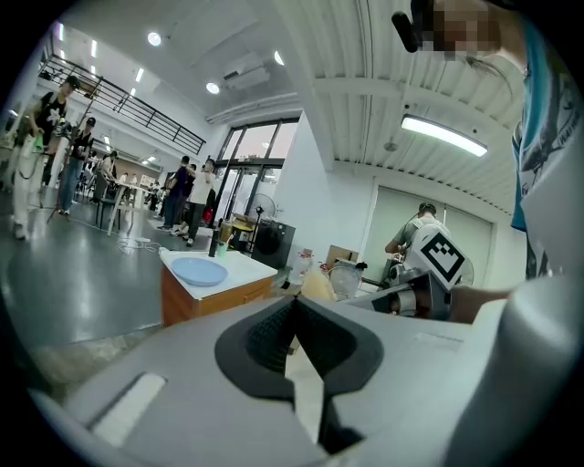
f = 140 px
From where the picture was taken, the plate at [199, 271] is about 0.533 meters away.
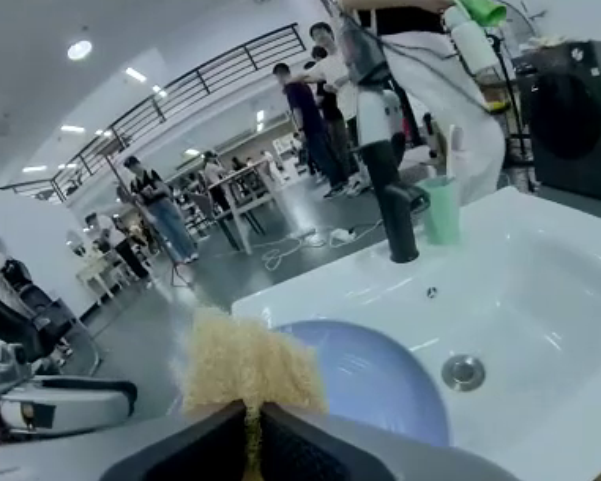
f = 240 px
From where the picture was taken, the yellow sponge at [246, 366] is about 0.097 meters away.
